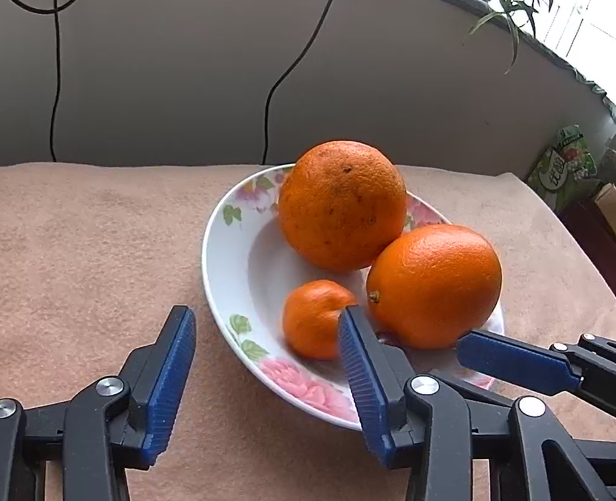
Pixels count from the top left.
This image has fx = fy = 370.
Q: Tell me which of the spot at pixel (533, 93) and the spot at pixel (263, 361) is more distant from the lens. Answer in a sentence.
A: It would be the spot at pixel (533, 93).
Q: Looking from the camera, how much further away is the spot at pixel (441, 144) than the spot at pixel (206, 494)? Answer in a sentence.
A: That's about 0.438 m.
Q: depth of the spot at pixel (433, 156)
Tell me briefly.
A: About 0.574 m from the camera.
